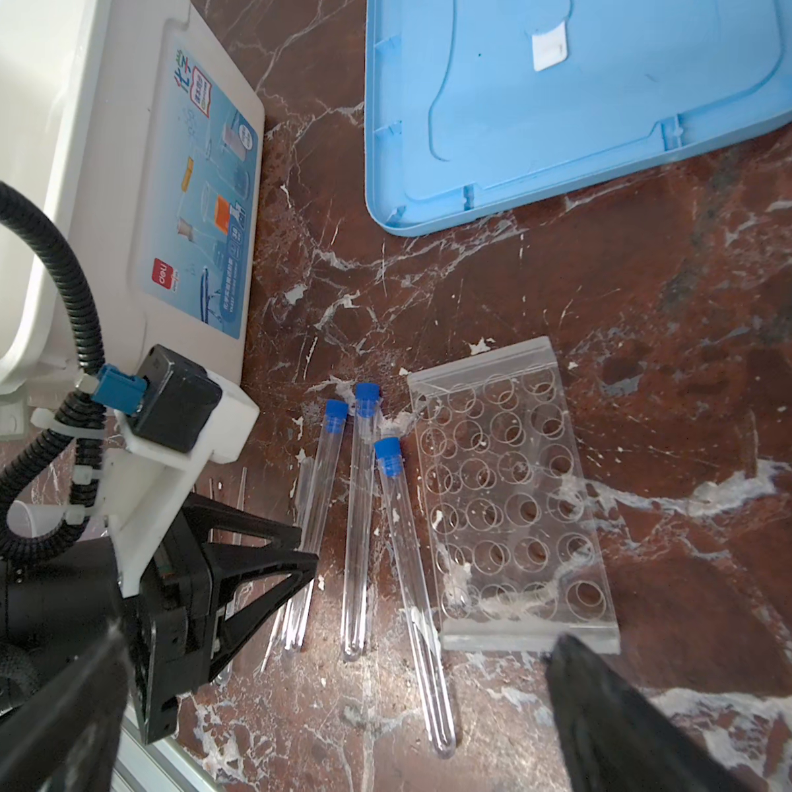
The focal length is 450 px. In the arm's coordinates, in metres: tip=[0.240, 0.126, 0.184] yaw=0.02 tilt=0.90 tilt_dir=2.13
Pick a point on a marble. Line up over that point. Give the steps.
Marble: at (751, 295)
Where the gripper would land: (506, 578)
Gap right in the image ≈ 0.122 m
Gap up in the image ≈ 0.123 m
Image right, in the arm's axes = (cos(yaw), sin(yaw)) = (cos(0.02), sin(0.02)) = (1.000, 0.020)
Image up, in the arm's axes = (-sin(yaw), cos(yaw)) = (-0.020, 1.000)
Move = gap right × image right + gap up × image up = 0.122 × (1.000, 0.020) + 0.123 × (-0.020, 1.000) = (0.120, 0.125) m
Goal = tip + move = (0.240, 0.126) + (0.120, 0.125) = (0.360, 0.251) m
Distance to move = √(0.120² + 0.125²) = 0.173 m
Already lined up (within 0.02 m)? 0.173 ≥ 0.02, so no
